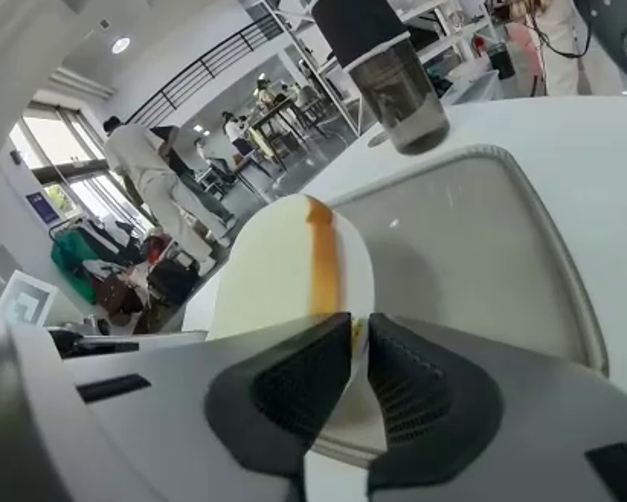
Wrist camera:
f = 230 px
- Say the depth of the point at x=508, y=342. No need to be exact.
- 92 millimeters
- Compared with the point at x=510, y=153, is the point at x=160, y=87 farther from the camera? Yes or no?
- yes
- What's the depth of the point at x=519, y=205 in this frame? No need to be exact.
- 121 millimeters
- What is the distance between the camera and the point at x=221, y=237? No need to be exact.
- 2583 millimeters
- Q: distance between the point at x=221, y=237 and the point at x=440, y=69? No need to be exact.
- 3191 millimeters
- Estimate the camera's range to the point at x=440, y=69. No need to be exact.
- 1862 millimeters
